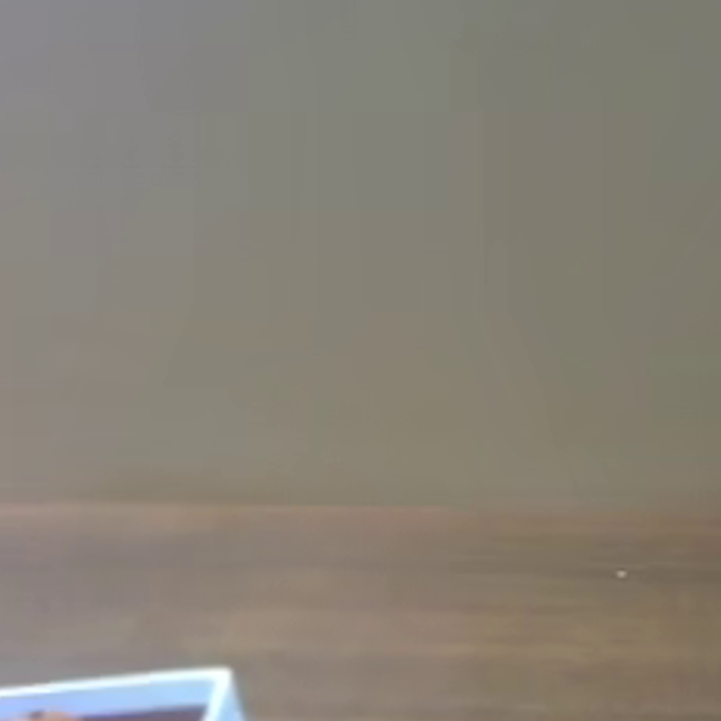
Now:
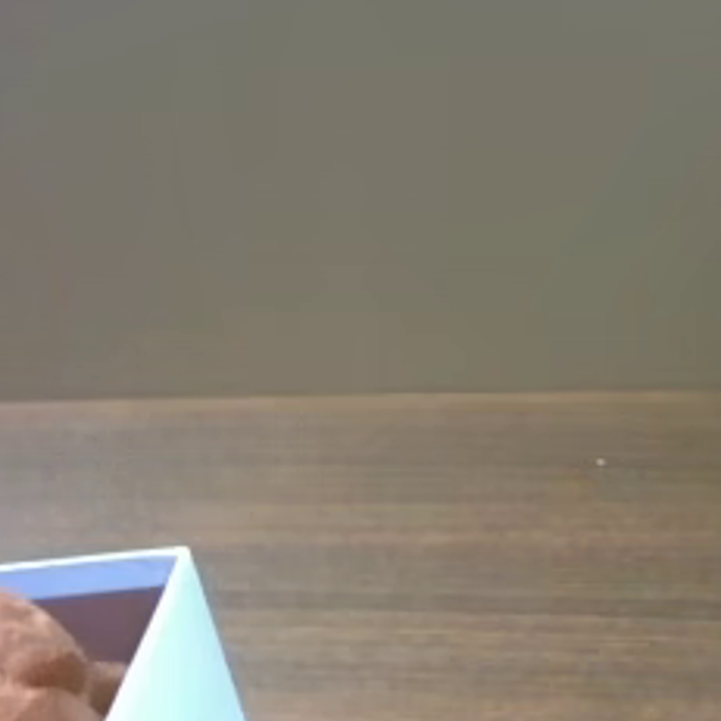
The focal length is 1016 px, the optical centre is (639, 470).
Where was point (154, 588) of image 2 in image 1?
[197, 708]
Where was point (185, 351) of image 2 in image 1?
[227, 459]
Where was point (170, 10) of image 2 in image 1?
[226, 149]
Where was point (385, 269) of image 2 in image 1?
[419, 384]
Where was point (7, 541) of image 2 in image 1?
[53, 647]
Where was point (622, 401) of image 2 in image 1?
[645, 510]
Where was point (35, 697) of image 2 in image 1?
out of view
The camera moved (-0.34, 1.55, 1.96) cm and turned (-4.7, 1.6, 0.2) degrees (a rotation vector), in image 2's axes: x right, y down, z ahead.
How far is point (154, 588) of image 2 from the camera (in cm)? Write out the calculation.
Match in image 1: (197, 708)
Lens distortion: small
With the camera's turn undone = (197, 708) rotated by (4.7, -1.6, -0.2) degrees = (171, 626)
Disparity in y = 626 - 588 = 38 px
Pixels from centre = 626 - 470 = 156 px
Depth = (focal length * move down - pixels from centre * move ahead) / disparity = (1016 * 1.55 - 156 * 1.96) / 38 = (1574.8 - 305.76) / 38 = 1269.04 / 38 = 33.4 cm
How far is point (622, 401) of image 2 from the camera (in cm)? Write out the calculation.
Match in image 1: (645, 510)
Lens distortion: small
With the camera's turn undone = (645, 510) rotated by (4.7, -1.6, -0.2) degrees = (617, 427)
Disparity in y = 427 - 401 = 26 px
Pixels from centre = 427 - 470 = -43 px
Depth = (focal length * move down - pixels from centre * move ahead) / disparity = (1016 * 1.55 - (-43) * 1.96) / 26 = (1574.8 - (-84.28)) / 26 = 1659.08 / 26 = 63.8 cm
